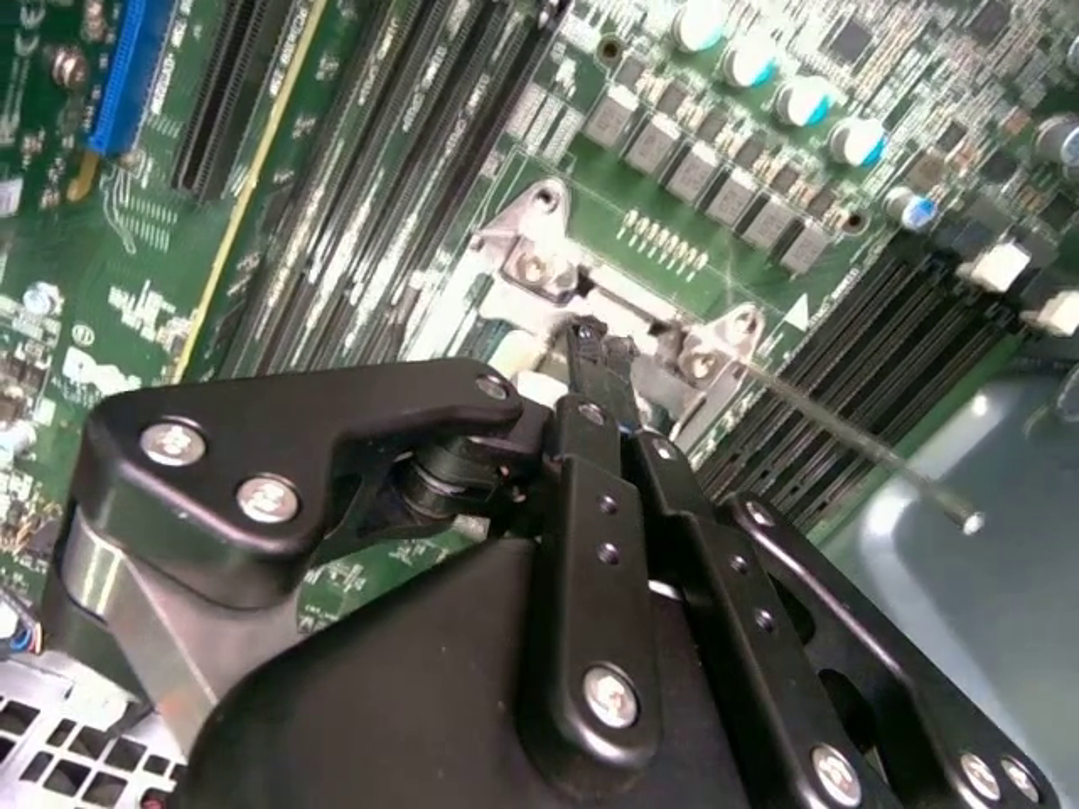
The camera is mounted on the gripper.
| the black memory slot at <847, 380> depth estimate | 16.6 centimetres |
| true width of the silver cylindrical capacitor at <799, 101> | 1.1 centimetres |
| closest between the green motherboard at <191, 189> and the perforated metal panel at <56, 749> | the green motherboard |
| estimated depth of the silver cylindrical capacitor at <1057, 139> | 13.5 centimetres |
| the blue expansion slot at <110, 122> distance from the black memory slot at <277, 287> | 4.5 centimetres |
